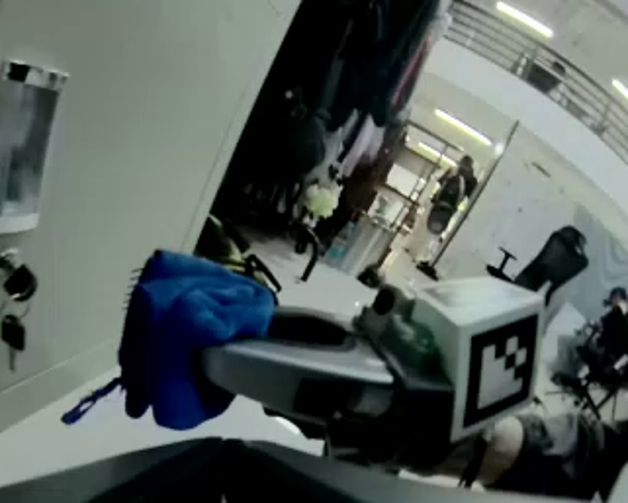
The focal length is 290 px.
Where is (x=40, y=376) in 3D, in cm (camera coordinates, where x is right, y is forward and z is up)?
(-22.9, 16.5, -10.2)

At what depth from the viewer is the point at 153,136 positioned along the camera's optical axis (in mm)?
205

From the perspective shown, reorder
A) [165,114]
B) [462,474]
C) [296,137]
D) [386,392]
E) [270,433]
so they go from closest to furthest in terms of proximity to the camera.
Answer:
[386,392] → [462,474] → [165,114] → [270,433] → [296,137]

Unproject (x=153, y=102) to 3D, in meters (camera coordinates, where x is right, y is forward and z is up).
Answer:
(-0.111, 0.191, 0.116)

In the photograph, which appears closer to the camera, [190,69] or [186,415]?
[186,415]

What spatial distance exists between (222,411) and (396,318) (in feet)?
0.379

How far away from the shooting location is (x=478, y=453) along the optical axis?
6.52 inches

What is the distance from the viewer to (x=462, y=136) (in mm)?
3996

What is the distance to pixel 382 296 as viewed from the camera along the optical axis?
0.199 meters

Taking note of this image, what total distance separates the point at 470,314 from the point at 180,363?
139mm

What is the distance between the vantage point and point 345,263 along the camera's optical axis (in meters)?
1.378

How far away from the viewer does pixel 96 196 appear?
173 millimetres

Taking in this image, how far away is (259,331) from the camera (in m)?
0.146

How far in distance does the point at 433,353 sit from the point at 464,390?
25mm

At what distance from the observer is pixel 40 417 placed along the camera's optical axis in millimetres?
175

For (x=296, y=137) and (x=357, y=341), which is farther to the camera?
(x=296, y=137)

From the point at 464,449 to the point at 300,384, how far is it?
5.13 inches

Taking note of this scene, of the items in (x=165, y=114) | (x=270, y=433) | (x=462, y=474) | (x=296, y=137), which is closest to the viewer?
(x=462, y=474)

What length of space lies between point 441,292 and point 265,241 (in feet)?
3.035

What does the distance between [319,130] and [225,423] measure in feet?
2.570

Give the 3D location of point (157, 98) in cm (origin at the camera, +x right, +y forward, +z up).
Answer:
(-10.8, 19.3, 12.0)

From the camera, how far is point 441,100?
3947 mm

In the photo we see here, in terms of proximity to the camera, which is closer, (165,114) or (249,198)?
(165,114)
